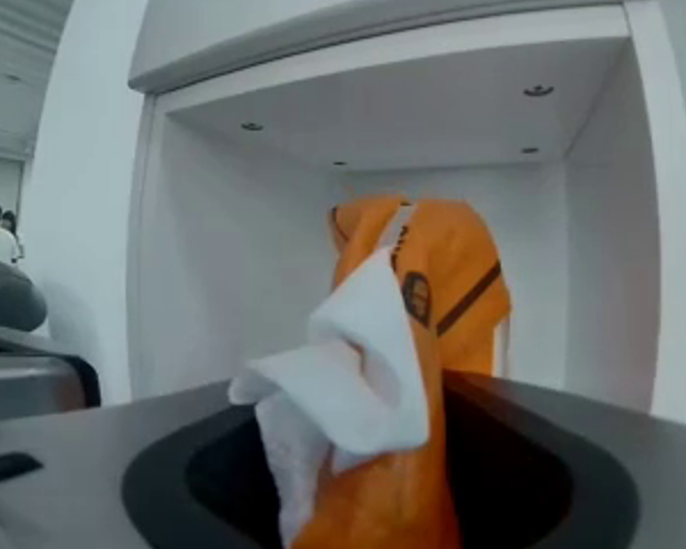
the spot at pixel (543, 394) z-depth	8.4 cm.
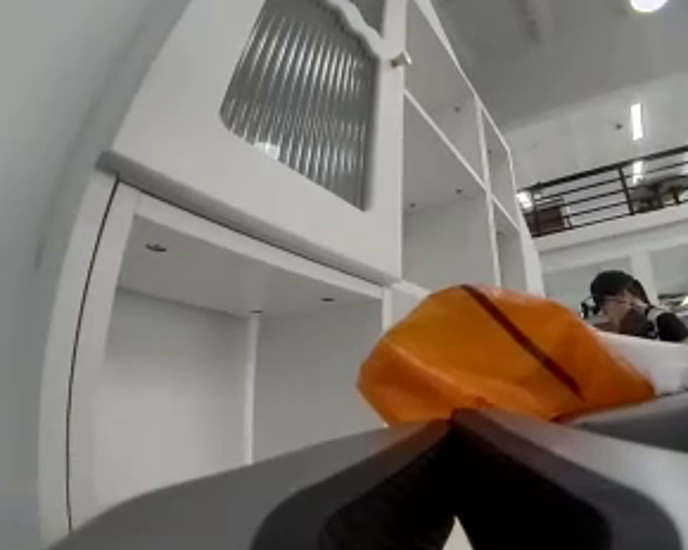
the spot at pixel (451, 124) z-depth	89.0 cm.
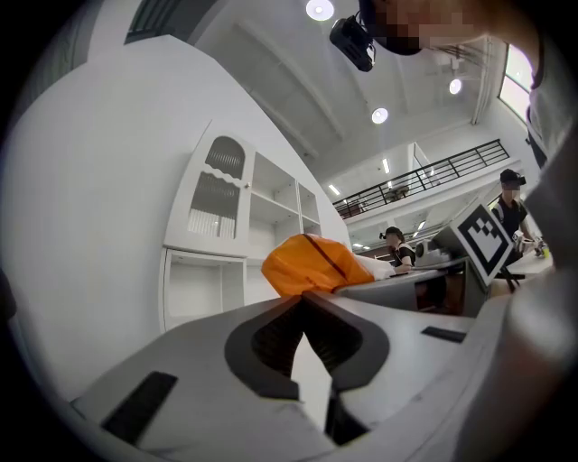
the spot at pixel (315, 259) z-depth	14.9 cm.
